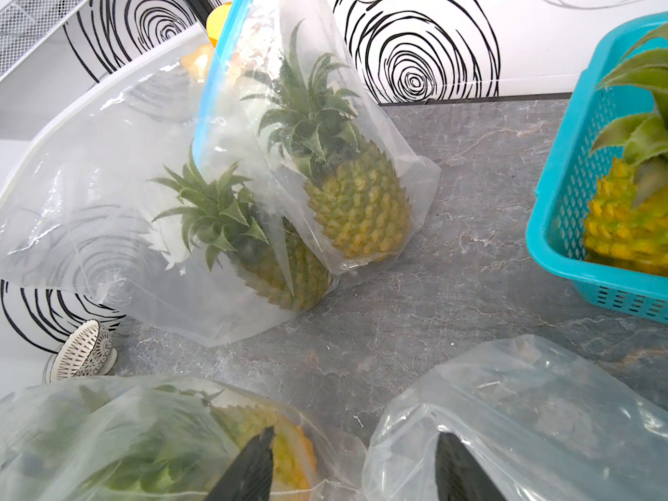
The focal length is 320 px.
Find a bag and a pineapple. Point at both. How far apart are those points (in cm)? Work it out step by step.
Bag: at (615, 481), depth ≈ 23.3 cm
Pineapple: at (357, 196), depth ≈ 33.9 cm
Difference across the image ≈ 28.2 cm
Depth difference = 33.9 - 23.3 = 10.6 cm
Distance = √(difference across the image² + depth difference²) = √(28.2² + 10.6²) = 30.1 cm
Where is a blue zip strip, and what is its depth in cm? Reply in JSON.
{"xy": [215, 83], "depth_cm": 26.7}
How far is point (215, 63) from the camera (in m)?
0.244
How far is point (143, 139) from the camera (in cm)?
26.1
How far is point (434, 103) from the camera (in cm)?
56.0
